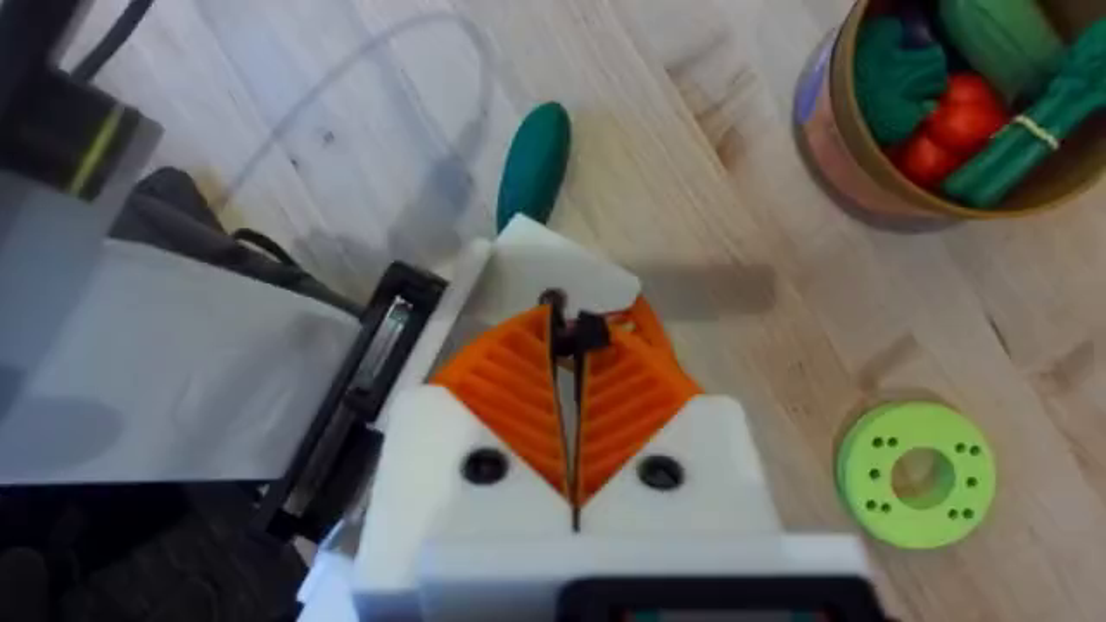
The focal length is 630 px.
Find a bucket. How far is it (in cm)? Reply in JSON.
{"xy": [830, 140], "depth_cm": 33.1}
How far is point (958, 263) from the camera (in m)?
0.389
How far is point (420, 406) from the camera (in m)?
0.156
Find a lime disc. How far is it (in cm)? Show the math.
Location: (915, 470)
Endpoints: (837, 476), (994, 476)
Span in the image = 994 - 837 = 157 px
Real span: about 9.1 cm
Distance from the camera = focal length * real span / span in the image = 630 * 9.1 / 157 = 36.5 cm
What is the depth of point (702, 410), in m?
0.160
